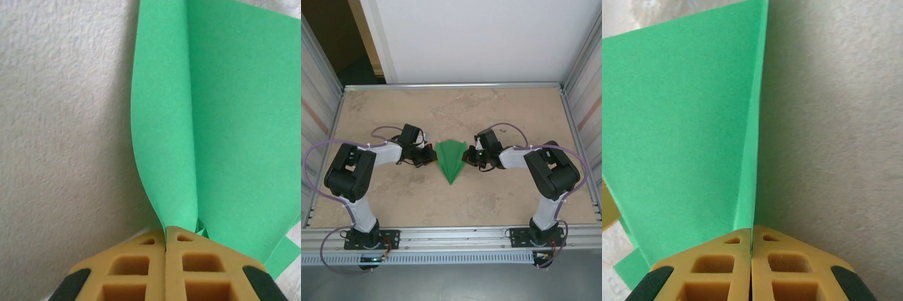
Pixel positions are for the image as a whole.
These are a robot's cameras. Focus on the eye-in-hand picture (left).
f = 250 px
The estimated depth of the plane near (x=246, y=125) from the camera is 95 millimeters.
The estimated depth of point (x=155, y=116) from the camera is 89 millimeters.
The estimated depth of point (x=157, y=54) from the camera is 84 millimeters.
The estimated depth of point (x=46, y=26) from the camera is 64 millimeters.
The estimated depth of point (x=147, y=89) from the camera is 86 millimeters.
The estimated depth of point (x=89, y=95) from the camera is 76 millimeters.
